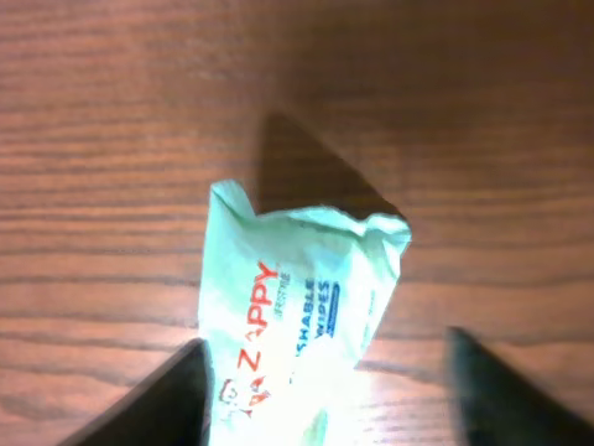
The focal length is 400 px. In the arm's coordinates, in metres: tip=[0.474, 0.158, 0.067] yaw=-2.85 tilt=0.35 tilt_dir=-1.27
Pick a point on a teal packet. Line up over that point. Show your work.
Teal packet: at (293, 322)
Spot straight below the gripper: (320, 312)
Offset right in the picture: about -0.009 m
Offset up in the picture: about -0.002 m
Picture right, in the arm's axes = (cos(yaw), sin(yaw)) = (cos(-2.85), sin(-2.85)) = (-0.958, -0.287)
Picture up, in the arm's axes = (-sin(yaw), cos(yaw)) = (0.287, -0.958)
Move = offset right * picture right + offset up * picture up = -0.009 * (-0.958, -0.287) + (-0.002) * (0.287, -0.958) = (0.008, 0.004) m
Goal = tip + move = (0.474, 0.158) + (0.008, 0.004) = (0.482, 0.162) m
Distance to move = sqrt(0.008^2 + 0.004^2) = 0.009 m
Lined up before the move (within 0.02 m)? 0.009 < 0.02, so yes
